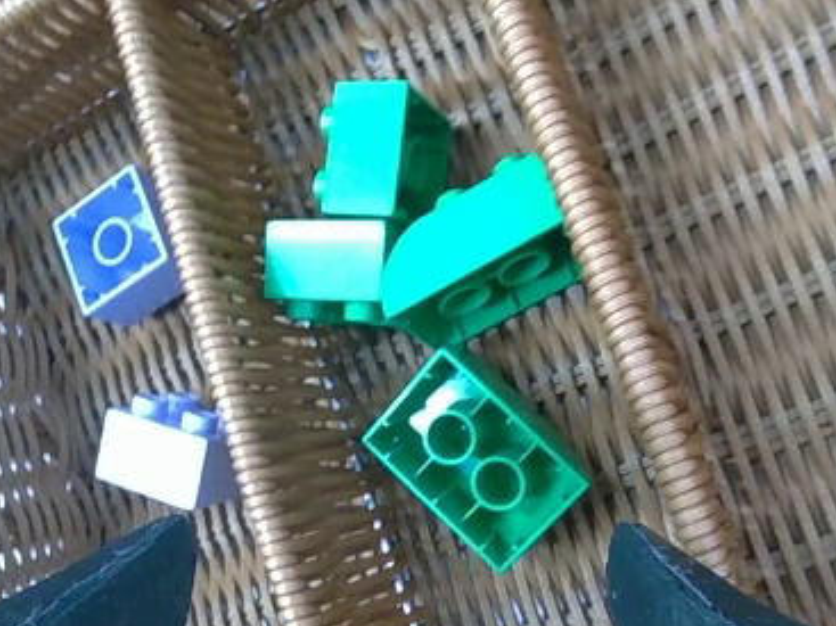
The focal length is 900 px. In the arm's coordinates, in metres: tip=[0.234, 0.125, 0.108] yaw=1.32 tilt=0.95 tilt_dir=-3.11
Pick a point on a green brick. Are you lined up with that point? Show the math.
Green brick: pixel (459, 440)
Going straight down, the gripper lands at: (517, 512)
Offset right in the image ≈ -0.015 m
Offset up in the image ≈ 0.018 m
Image right, in the arm's axes = (cos(yaw), sin(yaw)) = (cos(1.32), sin(1.32)) = (0.248, 0.969)
Image up, in the arm's axes = (-sin(yaw), cos(yaw)) = (-0.969, 0.248)
Move = offset right × image right + offset up × image up = -0.015 × (0.248, 0.969) + 0.018 × (-0.969, 0.248) = (-0.021, -0.010) m
Goal = tip + move = (0.234, 0.125) + (-0.021, -0.010) = (0.213, 0.115) m
Length of the move = √((-0.021)² + (-0.010)²) = 0.023 m
Lined up (within 0.02 m)? 0.023 ≥ 0.02, so no
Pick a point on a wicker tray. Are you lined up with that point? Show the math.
Wicker tray: pixel (828, 121)
Going straight down, the gripper lands at: (517, 512)
Offset right in the image ≈ 0.071 m
Offset up in the image ≈ 0.091 m
Image right, in the arm's axes = (cos(yaw), sin(yaw)) = (cos(1.32), sin(1.32)) = (0.248, 0.969)
Image up, in the arm's axes = (-sin(yaw), cos(yaw)) = (-0.969, 0.248)
Move = offset right × image right + offset up × image up = 0.071 × (0.248, 0.969) + 0.091 × (-0.969, 0.248) = (-0.071, 0.091) m
Goal = tip + move = (0.234, 0.125) + (-0.071, 0.091) = (0.163, 0.216) m
Length of the move = √((-0.071)² + 0.091²) = 0.115 m
Lined up (within 0.02 m)? 0.115 ≥ 0.02, so no
